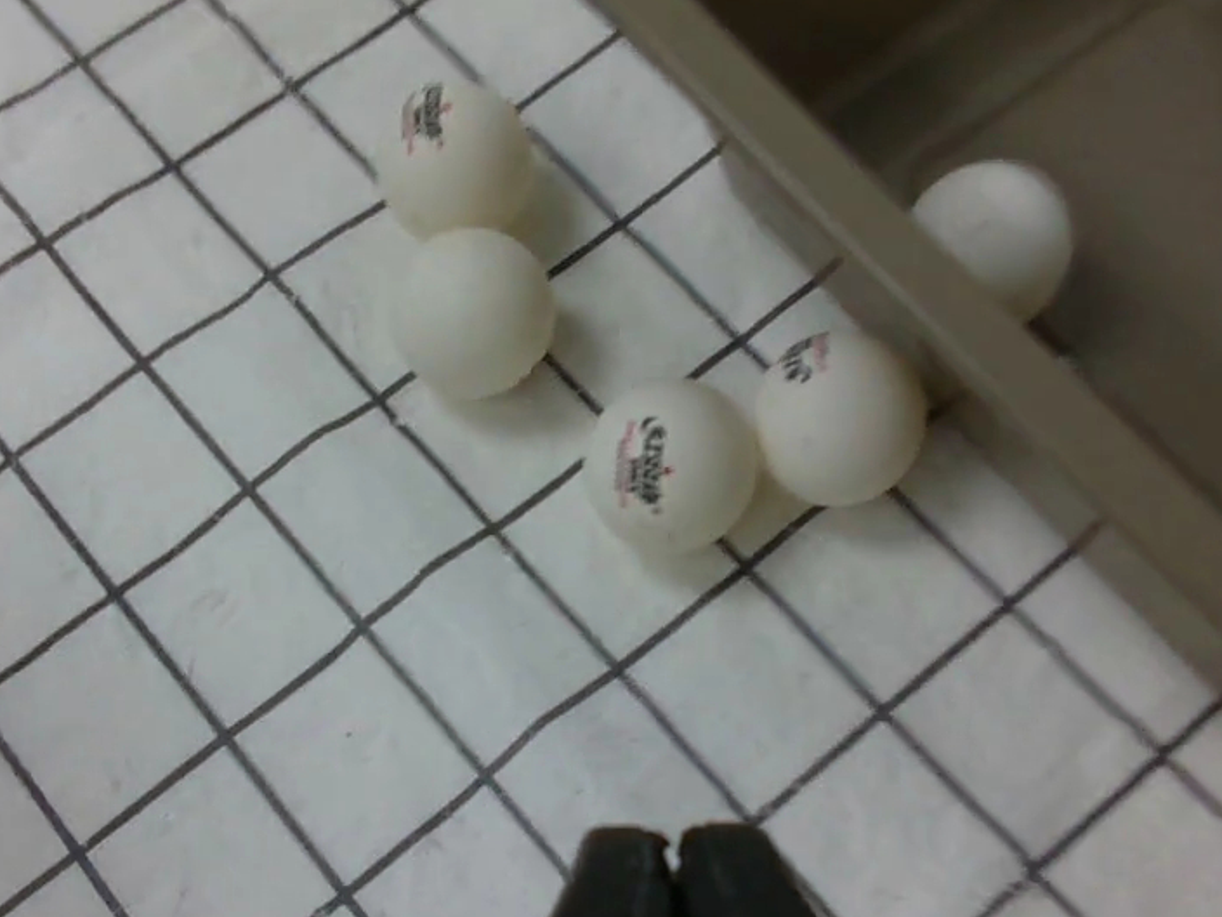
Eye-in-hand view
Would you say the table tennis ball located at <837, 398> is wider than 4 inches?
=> no
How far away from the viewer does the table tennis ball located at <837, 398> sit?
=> It's roughly 13.8 inches from the lens.
